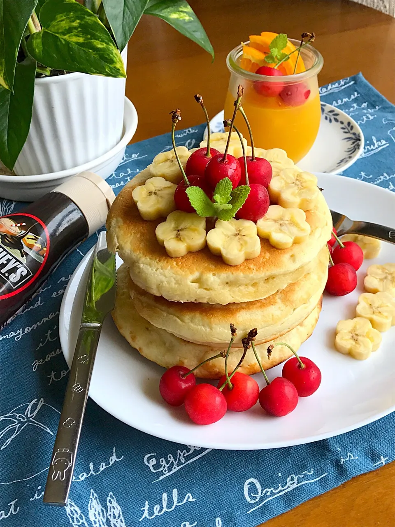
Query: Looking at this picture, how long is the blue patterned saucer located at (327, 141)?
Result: 13.1 cm
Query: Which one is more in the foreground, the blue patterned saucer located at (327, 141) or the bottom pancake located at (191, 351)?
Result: The bottom pancake
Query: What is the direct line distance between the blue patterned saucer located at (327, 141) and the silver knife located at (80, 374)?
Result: 32.8 cm
